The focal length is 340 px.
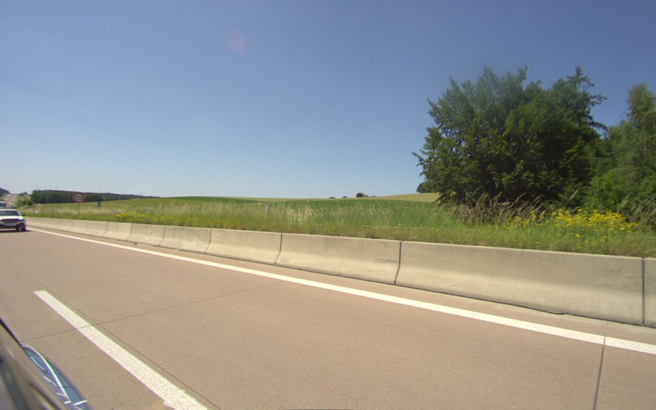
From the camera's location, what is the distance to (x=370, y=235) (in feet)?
25.4

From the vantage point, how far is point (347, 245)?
7472 millimetres

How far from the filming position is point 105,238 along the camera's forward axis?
17.6 m

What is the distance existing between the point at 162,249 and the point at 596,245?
519 inches

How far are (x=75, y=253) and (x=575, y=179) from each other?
37.6 metres

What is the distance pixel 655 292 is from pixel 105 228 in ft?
69.4

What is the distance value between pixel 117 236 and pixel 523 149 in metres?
35.6

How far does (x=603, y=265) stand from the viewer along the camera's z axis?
4.64 meters

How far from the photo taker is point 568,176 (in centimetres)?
3389

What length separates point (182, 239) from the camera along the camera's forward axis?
12.5 m

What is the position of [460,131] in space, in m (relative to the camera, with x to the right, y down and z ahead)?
(14.66, -7.56, 36.41)

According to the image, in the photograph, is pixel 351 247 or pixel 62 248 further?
pixel 62 248

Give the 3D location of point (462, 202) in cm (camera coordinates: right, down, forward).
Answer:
(1552, -20, 3785)

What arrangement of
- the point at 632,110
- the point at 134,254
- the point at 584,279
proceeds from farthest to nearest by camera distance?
the point at 632,110
the point at 134,254
the point at 584,279

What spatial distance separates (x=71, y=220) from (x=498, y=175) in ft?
116

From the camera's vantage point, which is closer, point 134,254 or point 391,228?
point 391,228

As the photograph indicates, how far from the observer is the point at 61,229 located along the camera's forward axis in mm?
24355

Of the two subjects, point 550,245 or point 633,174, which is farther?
point 633,174

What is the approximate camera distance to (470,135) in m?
36.4

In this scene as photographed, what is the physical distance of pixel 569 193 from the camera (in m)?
31.7

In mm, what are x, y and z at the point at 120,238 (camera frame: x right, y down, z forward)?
(-9633, 1625, 16225)

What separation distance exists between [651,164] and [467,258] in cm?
3477

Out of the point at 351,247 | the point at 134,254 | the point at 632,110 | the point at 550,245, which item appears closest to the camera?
the point at 550,245
